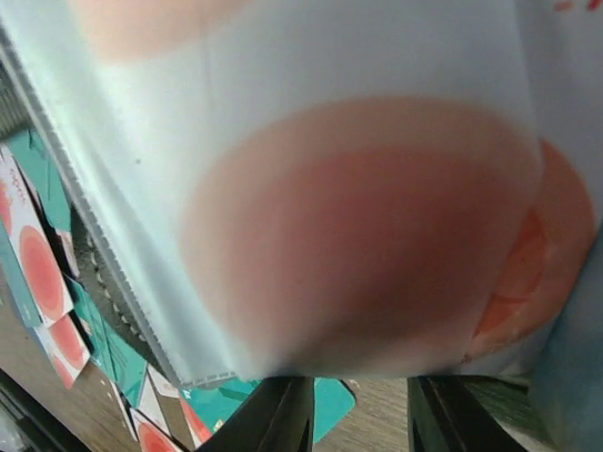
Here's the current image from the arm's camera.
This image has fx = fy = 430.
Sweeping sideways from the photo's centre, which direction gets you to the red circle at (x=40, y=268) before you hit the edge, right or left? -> left
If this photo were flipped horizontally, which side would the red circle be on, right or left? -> right
